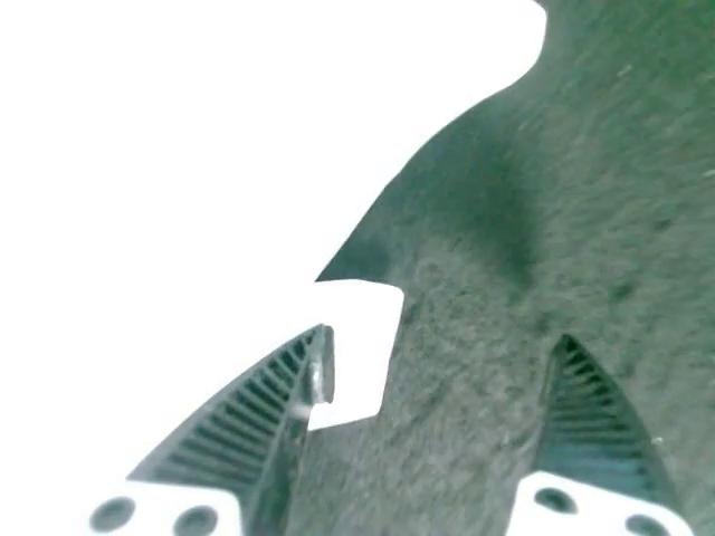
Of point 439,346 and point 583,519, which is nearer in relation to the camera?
point 583,519

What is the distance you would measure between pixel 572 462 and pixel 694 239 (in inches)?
3.59

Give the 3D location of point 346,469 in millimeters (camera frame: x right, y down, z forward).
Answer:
(-2, 67, 163)

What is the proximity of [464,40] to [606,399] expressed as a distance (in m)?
0.09

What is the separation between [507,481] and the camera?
16.1 centimetres

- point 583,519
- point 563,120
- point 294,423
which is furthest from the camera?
point 563,120

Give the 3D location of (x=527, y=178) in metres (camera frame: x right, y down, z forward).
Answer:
(0.048, -0.022, 0.140)

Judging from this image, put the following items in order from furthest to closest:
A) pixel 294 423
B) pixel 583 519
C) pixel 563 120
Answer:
pixel 563 120
pixel 294 423
pixel 583 519

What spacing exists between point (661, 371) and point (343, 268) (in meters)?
0.10

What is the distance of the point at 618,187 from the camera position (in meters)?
0.14

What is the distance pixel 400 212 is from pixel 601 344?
0.07m

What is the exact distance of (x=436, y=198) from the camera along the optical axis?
5.62 inches

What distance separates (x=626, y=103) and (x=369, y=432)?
0.12 m

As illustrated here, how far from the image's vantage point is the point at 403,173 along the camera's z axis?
0.14m

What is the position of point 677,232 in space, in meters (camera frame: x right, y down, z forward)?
(0.090, -0.007, 0.141)

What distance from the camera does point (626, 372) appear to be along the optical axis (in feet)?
0.50

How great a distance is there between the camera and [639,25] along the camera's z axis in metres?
0.13

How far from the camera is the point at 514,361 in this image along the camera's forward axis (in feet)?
0.50

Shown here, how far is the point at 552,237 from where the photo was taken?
0.470ft

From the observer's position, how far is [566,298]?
147 millimetres

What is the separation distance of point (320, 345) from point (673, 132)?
0.357 ft
